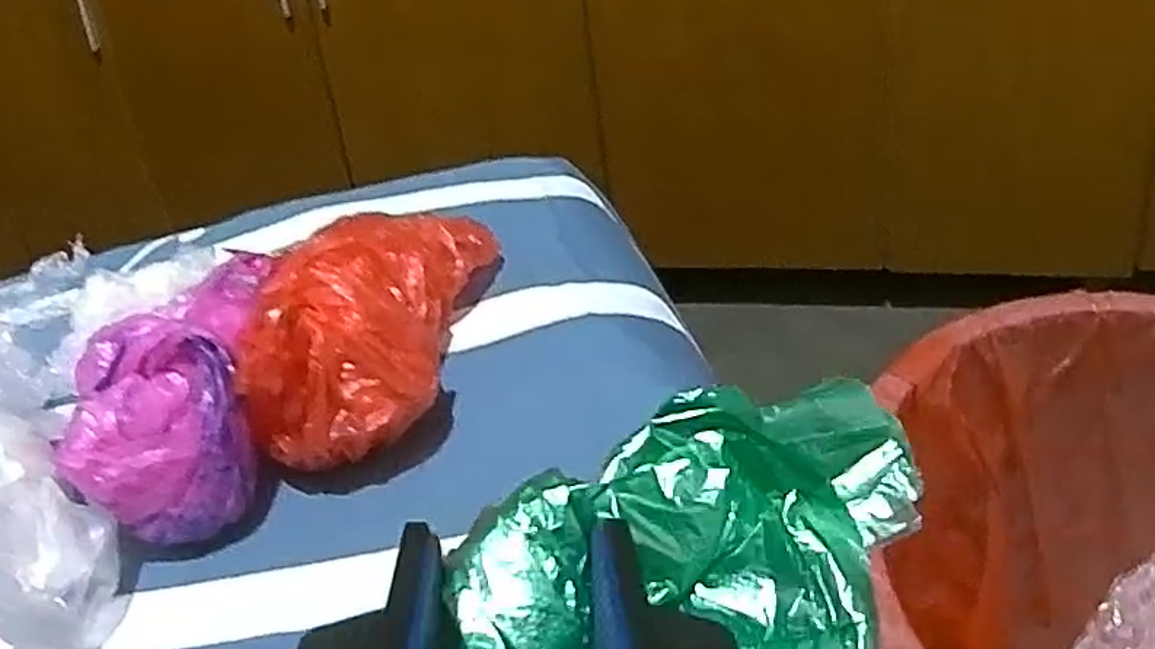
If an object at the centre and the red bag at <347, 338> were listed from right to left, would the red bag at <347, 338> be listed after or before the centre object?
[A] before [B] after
[B] after
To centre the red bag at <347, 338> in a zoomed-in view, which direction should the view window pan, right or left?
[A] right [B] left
[B] left
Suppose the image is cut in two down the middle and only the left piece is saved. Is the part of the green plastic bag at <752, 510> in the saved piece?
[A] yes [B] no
[B] no
